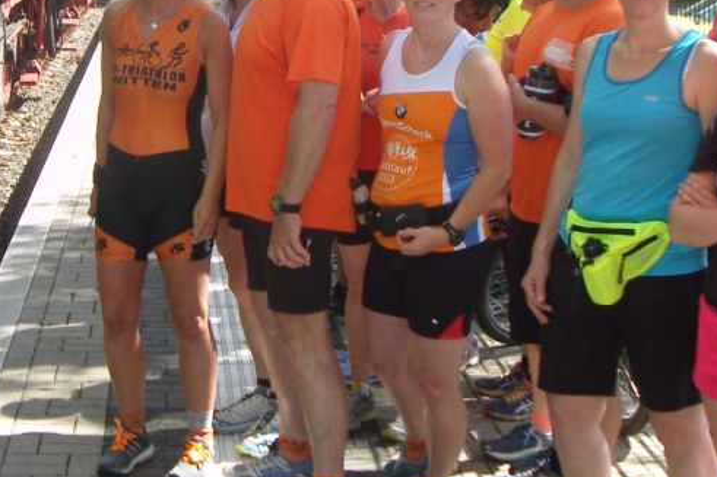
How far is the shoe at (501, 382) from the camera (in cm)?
560.7
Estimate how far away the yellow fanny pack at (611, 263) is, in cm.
380.0
